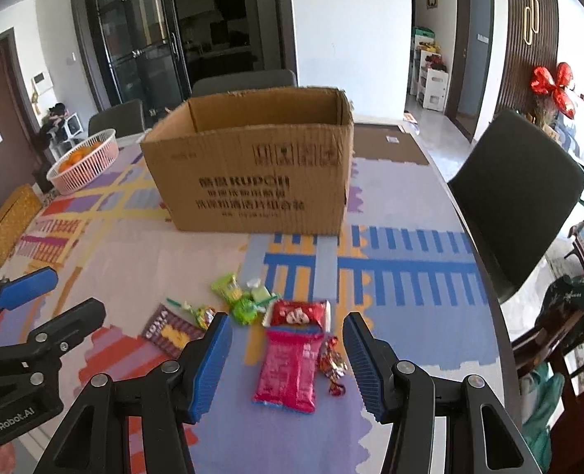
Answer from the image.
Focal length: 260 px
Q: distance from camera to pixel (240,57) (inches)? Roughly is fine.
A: That's 105 inches.
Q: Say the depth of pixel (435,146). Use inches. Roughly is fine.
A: Roughly 81 inches.
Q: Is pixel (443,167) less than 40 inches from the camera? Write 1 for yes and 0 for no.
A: 0
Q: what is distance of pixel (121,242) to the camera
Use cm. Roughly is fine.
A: That's 34 centimetres.
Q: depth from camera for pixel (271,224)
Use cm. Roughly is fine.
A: I'd estimate 32 centimetres.
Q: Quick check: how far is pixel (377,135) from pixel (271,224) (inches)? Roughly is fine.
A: That's roughly 15 inches.
